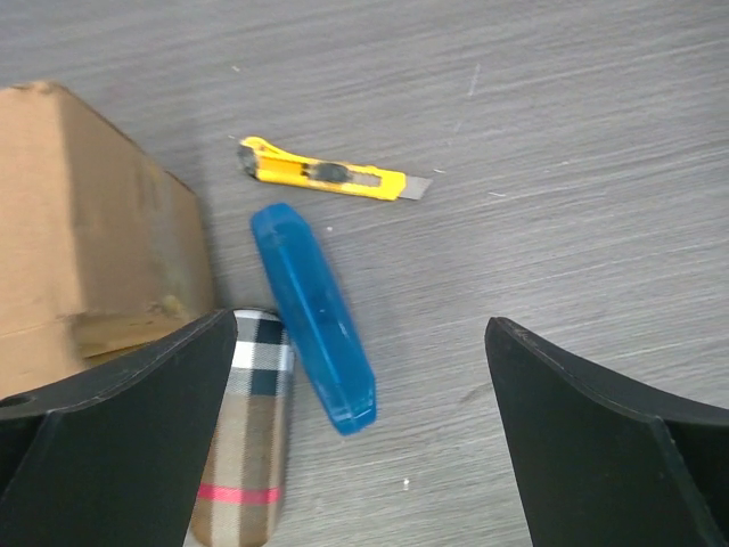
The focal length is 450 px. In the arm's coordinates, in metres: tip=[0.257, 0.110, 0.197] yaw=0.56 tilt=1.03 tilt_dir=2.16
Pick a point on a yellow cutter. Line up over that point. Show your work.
Yellow cutter: at (269, 164)
Spot straight below the gripper: (374, 335)
Gap right in the image ≈ -0.078 m
Gap up in the image ≈ 0.126 m
Image right, in the arm's axes = (cos(yaw), sin(yaw)) = (cos(0.56), sin(0.56)) = (0.847, 0.531)
Image up, in the arm's axes = (-sin(yaw), cos(yaw)) = (-0.531, 0.847)
Move = gap right × image right + gap up × image up = -0.078 × (0.847, 0.531) + 0.126 × (-0.531, 0.847) = (-0.133, 0.065) m
Goal = tip + move = (0.257, 0.110) + (-0.133, 0.065) = (0.124, 0.175) m
Length of the move = √((-0.133)² + 0.065²) = 0.148 m
Lined up before the move (within 0.02 m)? 0.148 ≥ 0.02, so no
